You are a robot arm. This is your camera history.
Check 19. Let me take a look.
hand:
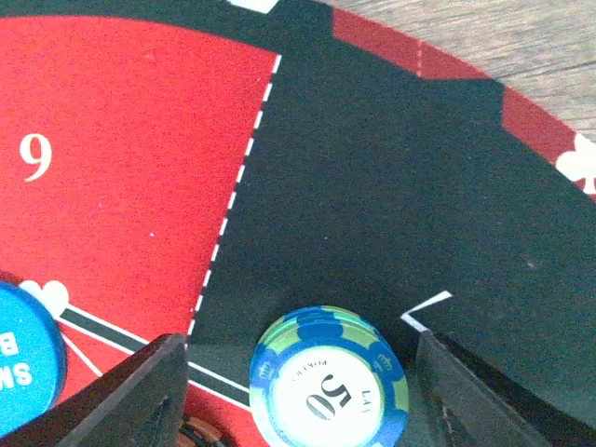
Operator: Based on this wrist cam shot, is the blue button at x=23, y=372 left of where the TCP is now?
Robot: yes
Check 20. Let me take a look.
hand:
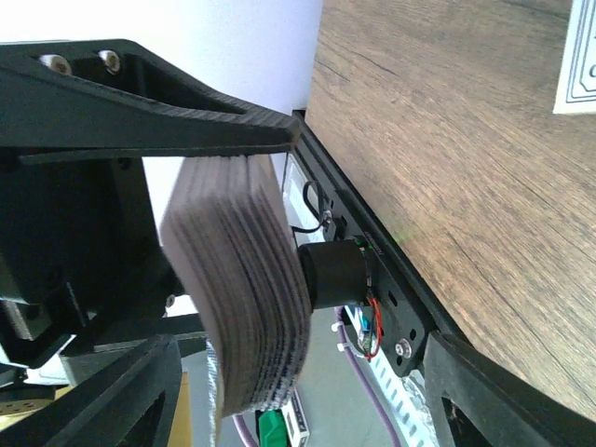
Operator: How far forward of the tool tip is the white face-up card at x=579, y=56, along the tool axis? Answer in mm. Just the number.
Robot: 90
